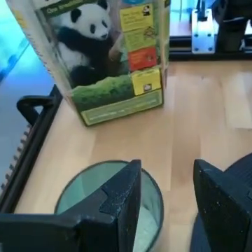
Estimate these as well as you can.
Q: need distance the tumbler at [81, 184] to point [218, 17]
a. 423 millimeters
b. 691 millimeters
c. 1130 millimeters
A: a
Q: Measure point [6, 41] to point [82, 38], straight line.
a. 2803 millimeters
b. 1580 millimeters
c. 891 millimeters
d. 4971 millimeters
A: a
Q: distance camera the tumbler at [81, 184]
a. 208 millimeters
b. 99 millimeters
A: a
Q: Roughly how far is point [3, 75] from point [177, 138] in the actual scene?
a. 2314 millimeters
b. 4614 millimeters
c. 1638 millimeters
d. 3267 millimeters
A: a
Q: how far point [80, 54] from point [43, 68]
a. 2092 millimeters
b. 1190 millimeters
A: a
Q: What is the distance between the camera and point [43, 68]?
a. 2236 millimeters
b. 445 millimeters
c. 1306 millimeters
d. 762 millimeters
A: a
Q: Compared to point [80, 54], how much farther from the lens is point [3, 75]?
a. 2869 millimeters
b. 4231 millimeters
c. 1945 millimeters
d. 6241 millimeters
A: c
